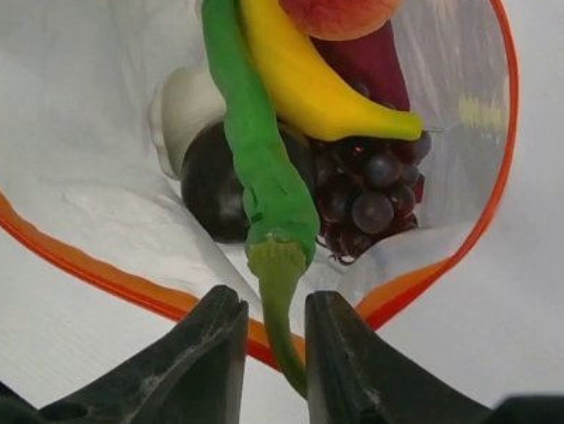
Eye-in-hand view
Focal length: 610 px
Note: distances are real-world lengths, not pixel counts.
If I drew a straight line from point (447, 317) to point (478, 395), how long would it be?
5.3 centimetres or so.
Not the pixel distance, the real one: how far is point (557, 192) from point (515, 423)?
36.1 centimetres
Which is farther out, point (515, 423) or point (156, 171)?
Point (156, 171), I'd say.
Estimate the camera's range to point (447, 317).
That's 37.4 centimetres.
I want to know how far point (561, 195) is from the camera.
I'd say 36.0 centimetres.
